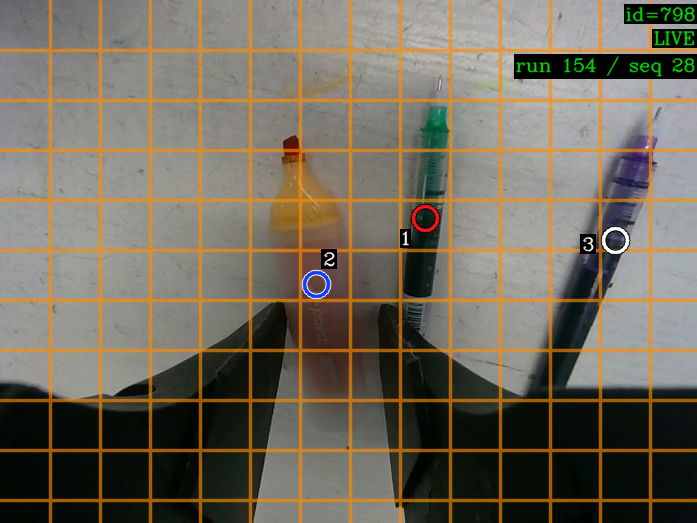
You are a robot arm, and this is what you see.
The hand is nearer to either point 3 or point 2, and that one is point 2.
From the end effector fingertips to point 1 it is 5 cm.
